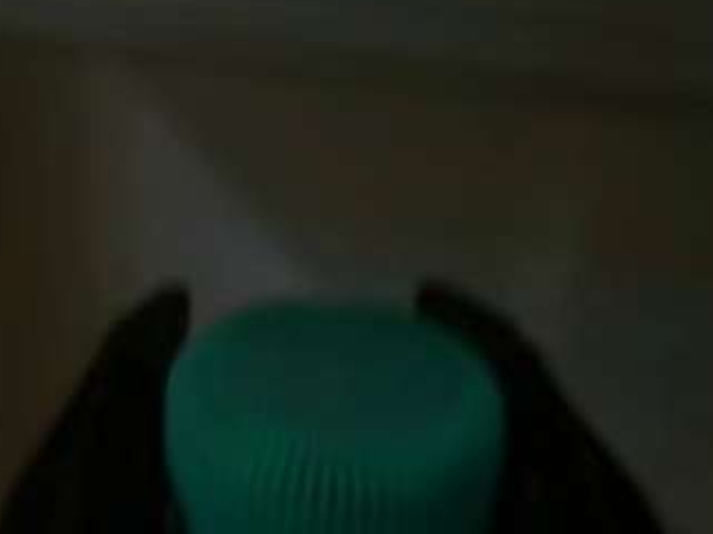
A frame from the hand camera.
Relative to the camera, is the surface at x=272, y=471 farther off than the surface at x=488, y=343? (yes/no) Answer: No
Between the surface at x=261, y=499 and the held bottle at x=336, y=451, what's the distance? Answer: Close to 0.7 centimeters.
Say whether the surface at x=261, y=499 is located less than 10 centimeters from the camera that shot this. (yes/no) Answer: Yes
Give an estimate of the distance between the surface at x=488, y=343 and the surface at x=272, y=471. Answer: Approximately 2.9 centimeters.
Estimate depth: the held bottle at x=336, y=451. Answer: I'd estimate 6.9 centimeters.
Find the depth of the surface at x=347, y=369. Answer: Depth: 7.7 centimeters.
